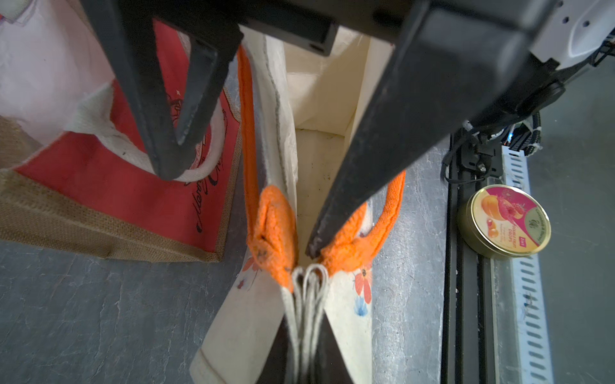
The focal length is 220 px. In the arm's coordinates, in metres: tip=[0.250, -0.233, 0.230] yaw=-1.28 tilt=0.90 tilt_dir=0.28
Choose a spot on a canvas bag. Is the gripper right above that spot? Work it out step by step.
Canvas bag: pixel (82, 202)
Where the gripper would land: (305, 315)
Error right in the image: about -0.146 m
Error up in the image: about 0.061 m
Image right, in the arm's axes = (cos(yaw), sin(yaw)) = (cos(-1.28), sin(-1.28)) = (0.287, -0.958)
Image up, in the arm's axes = (-sin(yaw), cos(yaw)) = (0.958, 0.287)
Move = error right * image right + error up * image up = -0.146 * (0.287, -0.958) + 0.061 * (0.958, 0.287) = (0.017, 0.157) m
Target = tip + move = (0.250, -0.233) + (0.017, 0.157) = (0.267, -0.076) m
Distance to move = sqrt(0.017^2 + 0.157^2) = 0.158 m
Lined up (within 0.02 m)? 0.158 >= 0.02, so no
